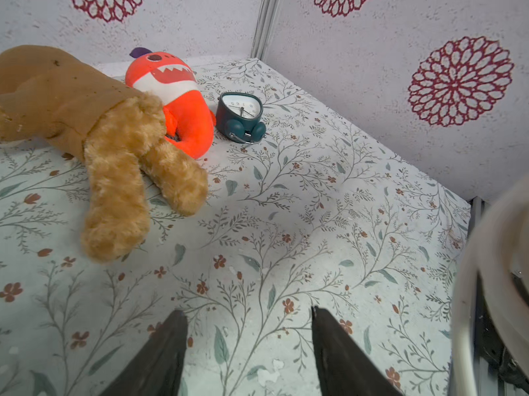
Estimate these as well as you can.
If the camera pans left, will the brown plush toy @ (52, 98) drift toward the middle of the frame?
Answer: yes
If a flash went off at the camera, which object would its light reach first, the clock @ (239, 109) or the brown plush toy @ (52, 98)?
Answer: the brown plush toy
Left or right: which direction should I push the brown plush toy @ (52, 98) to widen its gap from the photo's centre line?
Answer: left
